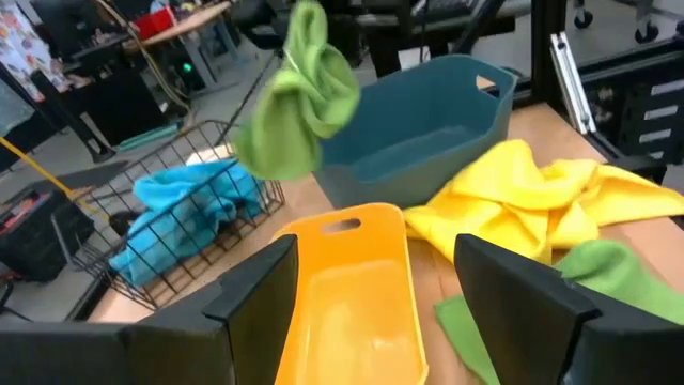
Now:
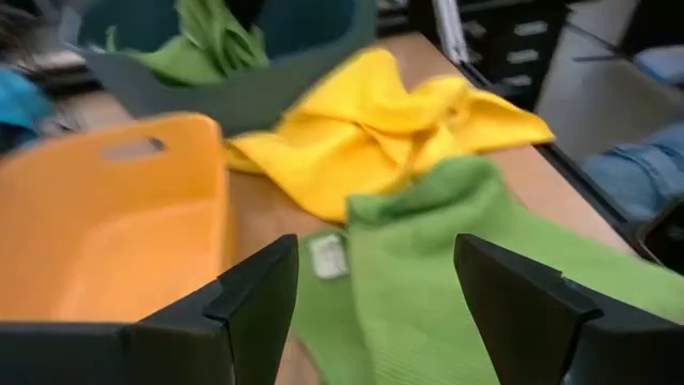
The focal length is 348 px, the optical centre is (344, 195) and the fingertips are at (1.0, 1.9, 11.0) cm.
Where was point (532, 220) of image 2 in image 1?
[670, 297]
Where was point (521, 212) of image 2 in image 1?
[655, 287]
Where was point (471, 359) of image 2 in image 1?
out of view
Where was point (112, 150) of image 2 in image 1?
[328, 227]
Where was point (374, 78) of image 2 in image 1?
[513, 164]
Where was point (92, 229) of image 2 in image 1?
[310, 278]
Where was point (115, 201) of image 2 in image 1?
[325, 259]
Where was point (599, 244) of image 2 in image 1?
out of view
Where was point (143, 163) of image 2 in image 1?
[346, 235]
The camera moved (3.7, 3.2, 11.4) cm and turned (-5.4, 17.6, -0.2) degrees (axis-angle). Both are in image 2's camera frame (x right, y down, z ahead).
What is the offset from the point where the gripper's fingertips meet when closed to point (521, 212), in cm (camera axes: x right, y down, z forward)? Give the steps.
In image 1: (655, 287)
Lens distortion: small
With the camera's turn undone = (655, 287) rotated by (5.4, -17.6, 0.2) degrees = (497, 240)
Parallax in y = 240 - 212 = 28 px
Pixels from centre = 240 - 195 = 45 px
Depth = (focal length * move down - pixels from centre * move ahead) / parallax = (348 * 3.2 - 45 * 11.4) / 28 = (1113.6 - 513) / 28 = 600.6 / 28 = 21.4 cm
Right of the camera = (x - centre x) * depth / focal length = (521 - 344) * 21.4 / 348 = 10.9 cm
Down from the camera = (y - centre y) * depth / focal length = (212 - 195) * 21.4 / 348 = 1.0 cm
Offset = (right, down, depth) - fingertips = (10.9, 1.0, 21.4) - (1.0, 1.9, 11.0) = (9.9, -0.9, 10.4) cm
If I closed now, would that point be between the fingertips? no
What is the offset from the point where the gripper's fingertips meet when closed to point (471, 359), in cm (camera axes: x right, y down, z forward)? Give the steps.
In image 1: out of view, so can't triangulate
Depth ~ 14.2 cm
Right of the camera ~ 5.3 cm
Down from the camera ~ 6.8 cm
Offset = (right, down, depth) - fingertips = (5.3, 6.8, 14.2) - (1.0, 1.9, 11.0) = (4.3, 4.9, 3.2) cm
If I closed now, would that point be between the fingertips? no
